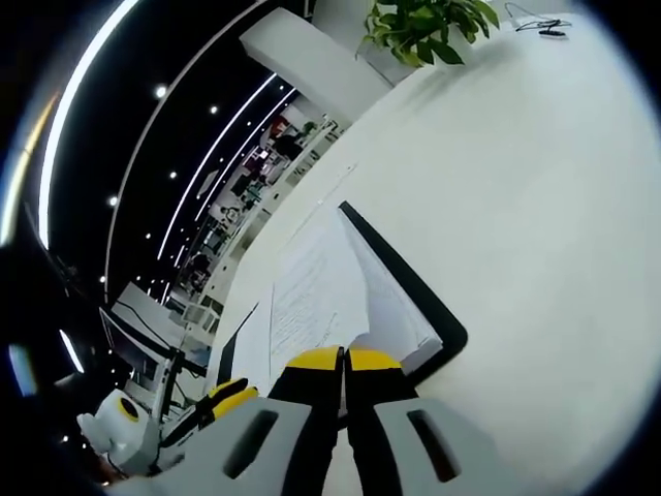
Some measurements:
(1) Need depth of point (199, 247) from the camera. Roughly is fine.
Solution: 510 centimeters.
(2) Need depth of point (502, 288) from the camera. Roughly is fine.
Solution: 10 centimeters.
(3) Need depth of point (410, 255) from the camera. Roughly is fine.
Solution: 19 centimeters.
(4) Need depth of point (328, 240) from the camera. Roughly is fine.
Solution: 31 centimeters.
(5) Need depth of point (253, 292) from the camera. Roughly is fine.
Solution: 52 centimeters.
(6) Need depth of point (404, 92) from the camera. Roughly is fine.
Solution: 61 centimeters.
